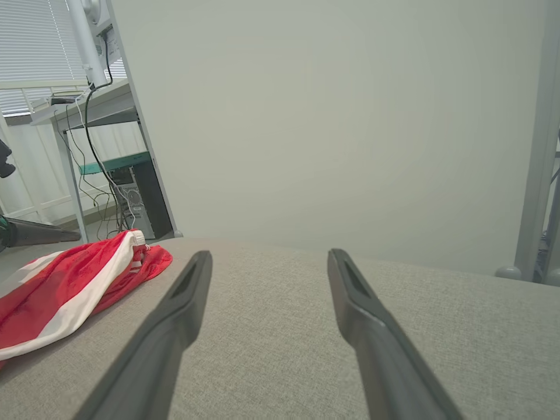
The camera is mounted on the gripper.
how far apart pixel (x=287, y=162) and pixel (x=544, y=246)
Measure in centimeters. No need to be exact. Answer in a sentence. distance from pixel (x=287, y=162) to pixel (x=544, y=246) is roughly 48 cm
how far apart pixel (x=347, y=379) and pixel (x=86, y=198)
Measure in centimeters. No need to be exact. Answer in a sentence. distance from pixel (x=347, y=379) to pixel (x=86, y=198) is roughly 226 cm
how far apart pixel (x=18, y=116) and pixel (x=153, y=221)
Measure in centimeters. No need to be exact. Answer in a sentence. distance from pixel (x=18, y=116) to pixel (x=153, y=221) is roughly 117 cm
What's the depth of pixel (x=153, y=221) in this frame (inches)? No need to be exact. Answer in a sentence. The camera is separated from pixel (x=153, y=221) by 57 in.
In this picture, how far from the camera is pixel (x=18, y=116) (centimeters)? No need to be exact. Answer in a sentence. Measured from the camera, pixel (x=18, y=116) is 164 cm away.
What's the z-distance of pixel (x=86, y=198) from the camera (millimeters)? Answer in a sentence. Pixel (x=86, y=198) appears at a camera distance of 1952 mm.
